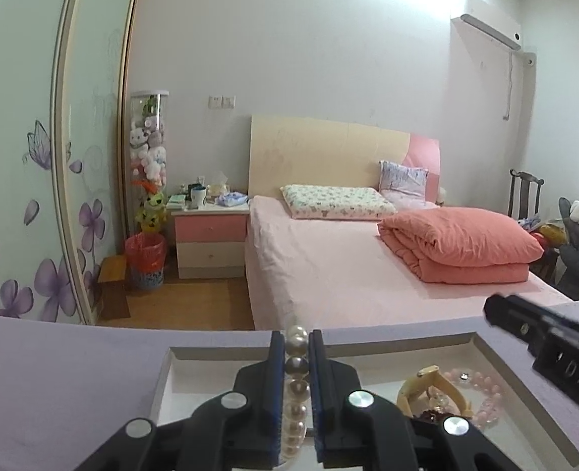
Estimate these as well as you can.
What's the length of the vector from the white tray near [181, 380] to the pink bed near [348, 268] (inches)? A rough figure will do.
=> Roughly 41 in in a straight line.
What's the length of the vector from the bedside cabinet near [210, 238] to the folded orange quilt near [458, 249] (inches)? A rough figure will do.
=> Roughly 54 in in a straight line.
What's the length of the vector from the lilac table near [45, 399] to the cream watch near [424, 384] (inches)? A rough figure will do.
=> Roughly 14 in in a straight line.
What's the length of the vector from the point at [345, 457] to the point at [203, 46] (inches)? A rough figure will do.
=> Roughly 89 in in a straight line.
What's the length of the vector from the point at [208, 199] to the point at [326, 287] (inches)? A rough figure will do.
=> Roughly 45 in in a straight line.
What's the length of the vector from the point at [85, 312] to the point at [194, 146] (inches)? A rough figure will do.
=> Roughly 50 in in a straight line.
